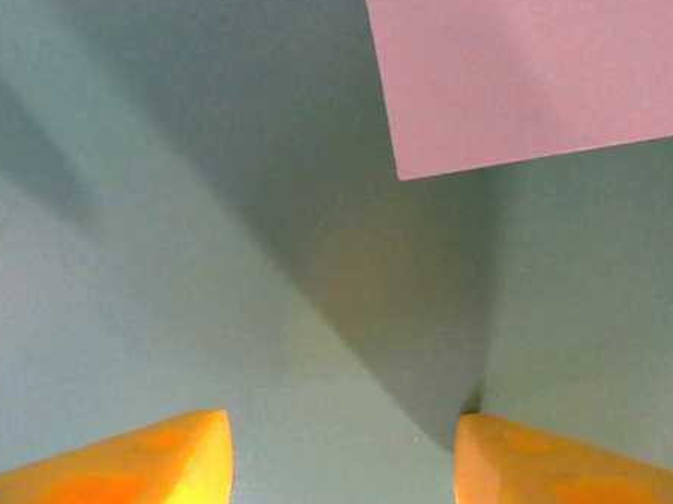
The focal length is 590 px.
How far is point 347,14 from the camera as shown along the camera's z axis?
6.6cm

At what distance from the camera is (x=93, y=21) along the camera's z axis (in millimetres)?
77

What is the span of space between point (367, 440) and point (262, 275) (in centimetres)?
3.5

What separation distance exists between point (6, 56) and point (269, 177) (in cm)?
4.3

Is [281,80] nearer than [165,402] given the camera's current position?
Yes

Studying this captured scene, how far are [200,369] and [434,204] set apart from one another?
56 millimetres

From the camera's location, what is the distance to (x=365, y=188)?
0.251ft

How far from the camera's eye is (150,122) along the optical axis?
82mm

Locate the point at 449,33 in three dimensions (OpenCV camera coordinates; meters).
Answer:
(0.012, -0.024, 0.063)

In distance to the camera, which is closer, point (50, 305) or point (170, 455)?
point (170, 455)

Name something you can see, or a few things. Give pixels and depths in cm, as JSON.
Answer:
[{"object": "white sheet", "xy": [580, 5], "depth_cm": 5.7}]

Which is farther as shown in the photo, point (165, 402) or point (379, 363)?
point (165, 402)

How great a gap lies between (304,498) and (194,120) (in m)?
0.076

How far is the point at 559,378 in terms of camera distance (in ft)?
0.269

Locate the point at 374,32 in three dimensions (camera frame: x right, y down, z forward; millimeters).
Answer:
(4, -24, 64)

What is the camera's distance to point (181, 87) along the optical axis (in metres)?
0.078

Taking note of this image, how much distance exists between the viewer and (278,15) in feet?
0.224

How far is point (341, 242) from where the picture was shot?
0.269 ft
